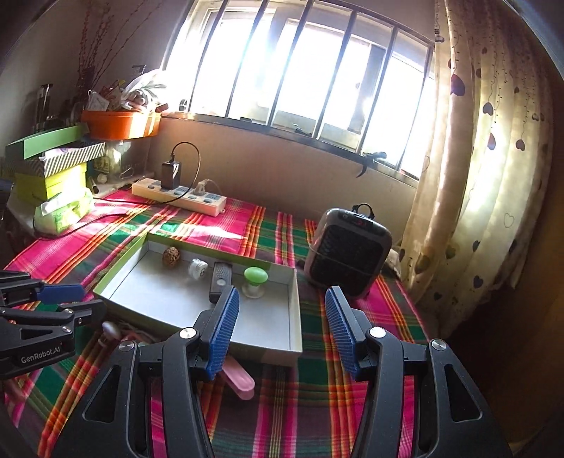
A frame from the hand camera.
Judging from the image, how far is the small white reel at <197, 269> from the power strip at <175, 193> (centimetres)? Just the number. 27.4
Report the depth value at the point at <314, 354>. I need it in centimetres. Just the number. 23.3
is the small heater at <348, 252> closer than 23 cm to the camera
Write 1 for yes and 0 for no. 0
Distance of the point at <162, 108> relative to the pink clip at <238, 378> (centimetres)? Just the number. 70.7
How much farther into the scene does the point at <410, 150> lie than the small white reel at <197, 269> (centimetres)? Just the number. 28.1
